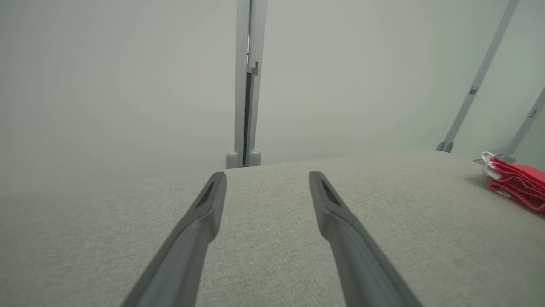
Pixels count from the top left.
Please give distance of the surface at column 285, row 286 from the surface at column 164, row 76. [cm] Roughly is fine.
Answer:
52
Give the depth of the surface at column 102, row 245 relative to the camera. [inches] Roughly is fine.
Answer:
7
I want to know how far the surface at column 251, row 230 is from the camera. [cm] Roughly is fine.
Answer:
21
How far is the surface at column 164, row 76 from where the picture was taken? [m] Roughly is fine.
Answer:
0.49
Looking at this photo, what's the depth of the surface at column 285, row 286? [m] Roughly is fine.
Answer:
0.16
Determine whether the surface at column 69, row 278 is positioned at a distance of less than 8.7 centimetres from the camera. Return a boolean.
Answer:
false
